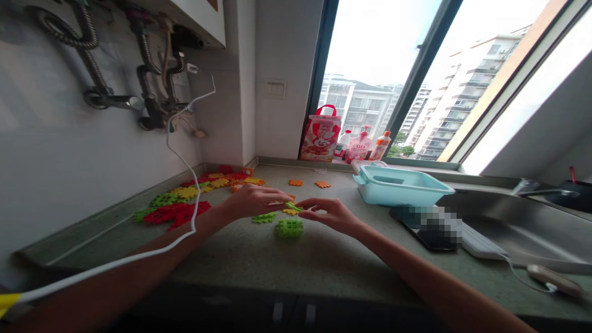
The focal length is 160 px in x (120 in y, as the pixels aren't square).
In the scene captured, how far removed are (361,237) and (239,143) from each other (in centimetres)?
53.9

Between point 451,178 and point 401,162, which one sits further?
point 401,162

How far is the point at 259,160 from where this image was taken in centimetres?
81.0

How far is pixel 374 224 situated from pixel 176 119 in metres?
0.677

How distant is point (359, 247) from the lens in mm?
348

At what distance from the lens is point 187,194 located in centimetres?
46.4

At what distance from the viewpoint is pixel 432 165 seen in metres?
0.961

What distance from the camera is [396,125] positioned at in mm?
770

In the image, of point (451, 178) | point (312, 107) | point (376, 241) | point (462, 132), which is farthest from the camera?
point (462, 132)

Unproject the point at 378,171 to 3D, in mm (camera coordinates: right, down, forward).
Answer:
(316, 22, 606)

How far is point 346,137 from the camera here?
859mm

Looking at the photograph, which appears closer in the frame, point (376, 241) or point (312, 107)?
point (376, 241)

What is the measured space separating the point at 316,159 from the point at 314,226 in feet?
1.550

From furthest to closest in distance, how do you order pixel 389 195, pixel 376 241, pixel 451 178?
pixel 451 178 > pixel 389 195 > pixel 376 241

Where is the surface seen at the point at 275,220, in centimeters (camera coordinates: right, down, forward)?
(-5.4, 18.4, 40.4)

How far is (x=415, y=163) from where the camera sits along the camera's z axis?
3.263ft

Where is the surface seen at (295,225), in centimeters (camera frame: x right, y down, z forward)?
(-0.2, 18.3, 37.0)

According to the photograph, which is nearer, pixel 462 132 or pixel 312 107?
pixel 312 107

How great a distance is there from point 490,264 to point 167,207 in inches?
30.22

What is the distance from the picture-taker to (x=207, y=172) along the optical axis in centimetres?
64.5

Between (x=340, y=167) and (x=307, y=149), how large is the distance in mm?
227

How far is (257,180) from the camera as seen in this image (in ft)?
1.993

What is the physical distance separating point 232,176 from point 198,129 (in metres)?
0.259
